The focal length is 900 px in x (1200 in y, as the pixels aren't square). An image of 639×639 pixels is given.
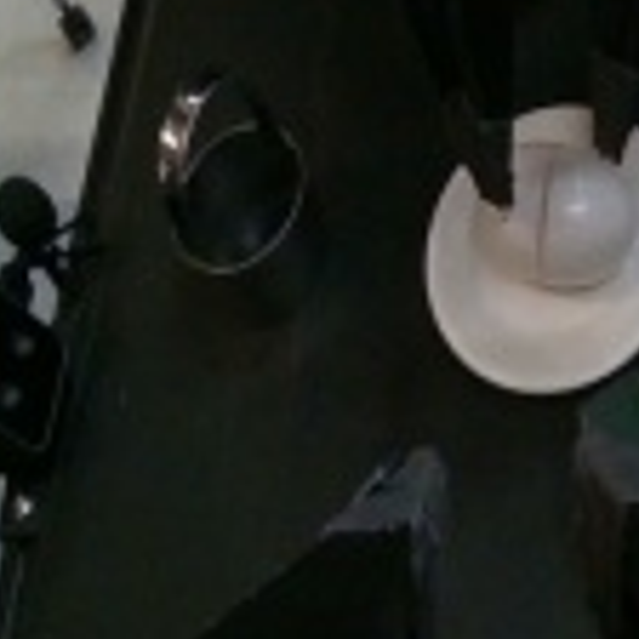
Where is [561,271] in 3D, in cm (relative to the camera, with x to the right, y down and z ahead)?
(8.7, -1.3, 31.5)

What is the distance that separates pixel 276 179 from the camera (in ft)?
1.238

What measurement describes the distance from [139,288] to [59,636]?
119 millimetres

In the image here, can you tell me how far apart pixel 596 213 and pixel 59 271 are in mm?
249

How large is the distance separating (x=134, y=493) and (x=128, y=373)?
44 millimetres

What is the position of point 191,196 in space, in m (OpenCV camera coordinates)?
(-0.049, -0.036, 0.368)

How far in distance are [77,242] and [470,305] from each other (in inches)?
7.78

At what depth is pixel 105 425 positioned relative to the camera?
389 mm

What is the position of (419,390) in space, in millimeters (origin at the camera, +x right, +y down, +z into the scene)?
(38, 20, 338)

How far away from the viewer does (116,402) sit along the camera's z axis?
0.392 metres

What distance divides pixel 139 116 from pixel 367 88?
120 mm

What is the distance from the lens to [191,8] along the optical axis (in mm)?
496

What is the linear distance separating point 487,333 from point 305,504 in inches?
3.27

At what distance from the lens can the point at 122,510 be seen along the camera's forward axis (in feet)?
1.211

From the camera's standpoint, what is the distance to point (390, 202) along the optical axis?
38.6 cm

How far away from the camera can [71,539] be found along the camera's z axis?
37.3 cm

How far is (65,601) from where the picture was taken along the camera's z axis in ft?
1.189

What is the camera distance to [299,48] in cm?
45.3
